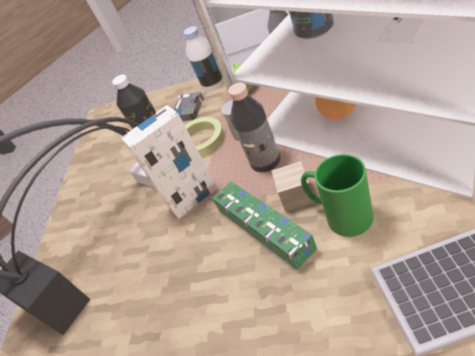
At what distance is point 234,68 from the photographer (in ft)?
3.27

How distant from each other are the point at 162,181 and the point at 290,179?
8.55 inches

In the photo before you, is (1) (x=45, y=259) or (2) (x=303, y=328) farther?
(1) (x=45, y=259)

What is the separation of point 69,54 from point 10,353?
2659 mm

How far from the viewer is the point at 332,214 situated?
0.67 meters

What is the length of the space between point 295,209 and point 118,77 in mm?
467

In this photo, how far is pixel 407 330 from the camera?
1.849 feet

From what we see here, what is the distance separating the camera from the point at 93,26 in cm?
316.6

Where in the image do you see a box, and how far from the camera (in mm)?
(188, 105), 1034 mm

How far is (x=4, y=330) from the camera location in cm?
160.8

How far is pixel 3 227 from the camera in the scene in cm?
193.1

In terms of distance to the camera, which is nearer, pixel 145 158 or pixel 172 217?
pixel 145 158

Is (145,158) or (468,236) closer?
(468,236)

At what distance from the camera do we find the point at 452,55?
2.177 ft

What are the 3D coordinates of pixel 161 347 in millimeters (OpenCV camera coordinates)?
(-113, 253, 671)

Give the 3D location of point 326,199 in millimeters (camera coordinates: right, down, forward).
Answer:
(127, 30, 647)

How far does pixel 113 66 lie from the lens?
2.72 metres

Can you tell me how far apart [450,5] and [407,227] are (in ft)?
1.05
